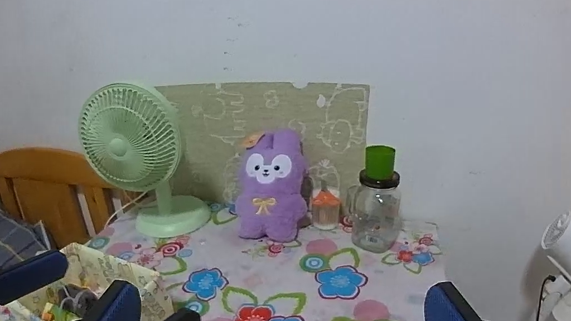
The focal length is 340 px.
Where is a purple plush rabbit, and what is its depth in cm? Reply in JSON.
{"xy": [270, 205], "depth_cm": 64.2}
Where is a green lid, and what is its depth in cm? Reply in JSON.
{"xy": [378, 157], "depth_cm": 55.2}
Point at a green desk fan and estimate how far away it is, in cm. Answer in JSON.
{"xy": [131, 137], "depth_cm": 55.6}
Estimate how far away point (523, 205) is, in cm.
62.9
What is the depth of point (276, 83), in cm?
68.5
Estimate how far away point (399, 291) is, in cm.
50.3
